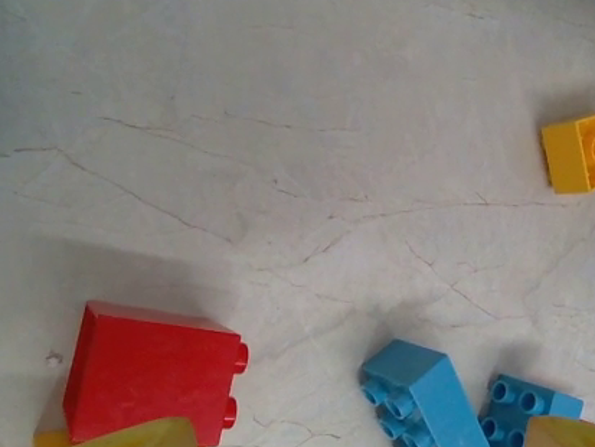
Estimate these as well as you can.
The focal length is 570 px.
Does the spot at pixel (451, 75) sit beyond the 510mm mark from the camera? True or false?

false

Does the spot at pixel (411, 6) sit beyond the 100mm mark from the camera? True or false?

true

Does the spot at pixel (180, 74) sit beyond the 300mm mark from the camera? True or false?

false

